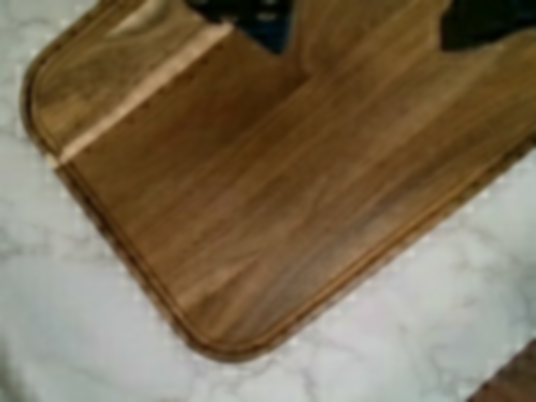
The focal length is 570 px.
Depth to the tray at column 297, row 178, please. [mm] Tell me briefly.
About 453 millimetres.
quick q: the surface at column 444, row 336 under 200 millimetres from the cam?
Nope
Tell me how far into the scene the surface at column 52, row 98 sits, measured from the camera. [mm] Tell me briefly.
Maybe 473 millimetres.
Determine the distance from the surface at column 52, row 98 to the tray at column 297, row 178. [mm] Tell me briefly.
Roughly 216 millimetres in a straight line.
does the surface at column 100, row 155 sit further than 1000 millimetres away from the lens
Nope
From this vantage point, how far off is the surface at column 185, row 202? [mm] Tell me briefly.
Its depth is about 457 millimetres.
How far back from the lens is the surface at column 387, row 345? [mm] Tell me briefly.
About 454 millimetres.
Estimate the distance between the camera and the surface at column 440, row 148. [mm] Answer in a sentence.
The camera is 450 millimetres from the surface at column 440, row 148.
